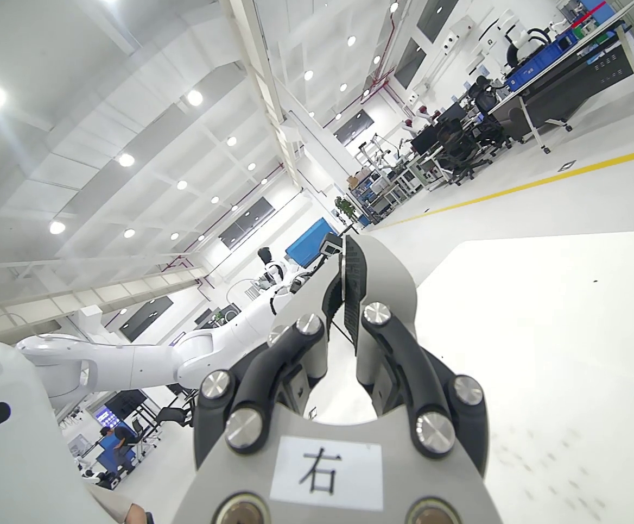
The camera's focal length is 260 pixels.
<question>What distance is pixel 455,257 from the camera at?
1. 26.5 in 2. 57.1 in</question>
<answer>1</answer>
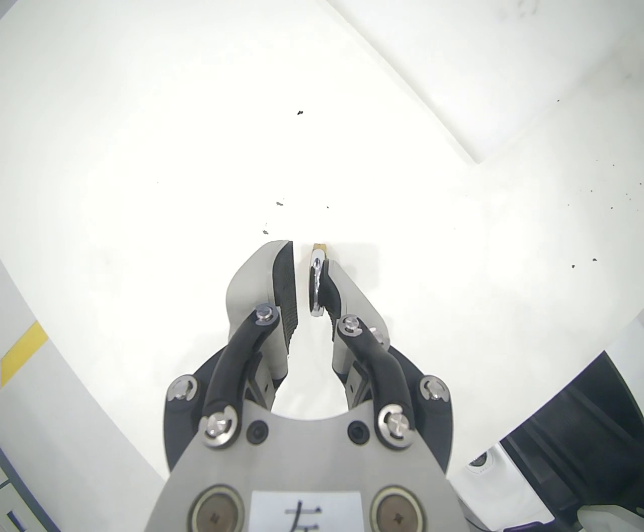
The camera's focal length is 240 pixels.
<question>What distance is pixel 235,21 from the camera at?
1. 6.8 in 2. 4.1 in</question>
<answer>1</answer>
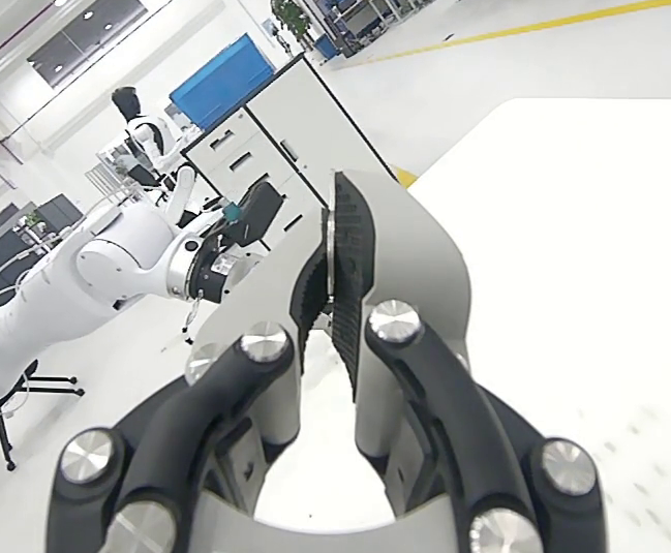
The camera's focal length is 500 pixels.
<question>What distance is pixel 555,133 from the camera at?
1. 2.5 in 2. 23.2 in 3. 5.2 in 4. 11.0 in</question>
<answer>2</answer>
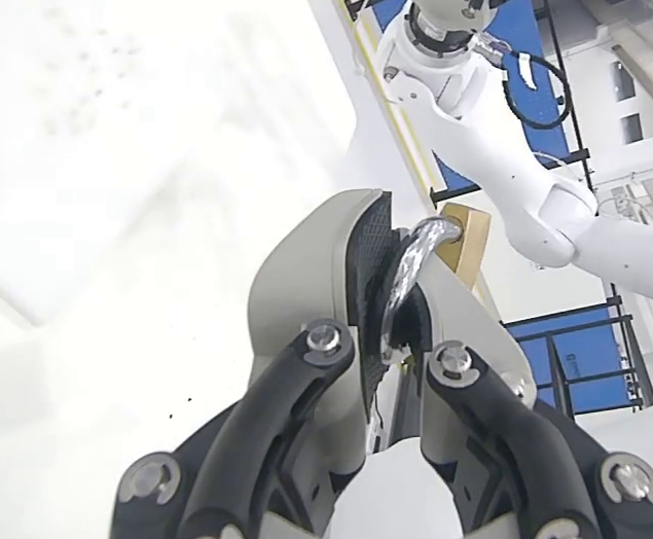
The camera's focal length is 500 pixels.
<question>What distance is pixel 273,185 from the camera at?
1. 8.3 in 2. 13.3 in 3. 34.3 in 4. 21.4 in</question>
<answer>4</answer>
